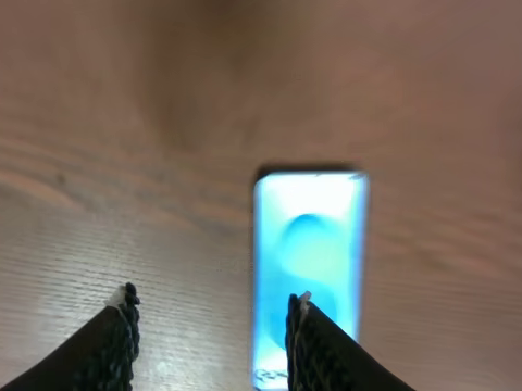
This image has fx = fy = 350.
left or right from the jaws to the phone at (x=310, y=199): Right.
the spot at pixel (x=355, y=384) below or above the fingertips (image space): Below.
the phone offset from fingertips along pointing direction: 145 mm.
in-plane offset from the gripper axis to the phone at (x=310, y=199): 65 mm right, 36 mm down.
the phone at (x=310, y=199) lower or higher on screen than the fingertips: Higher.
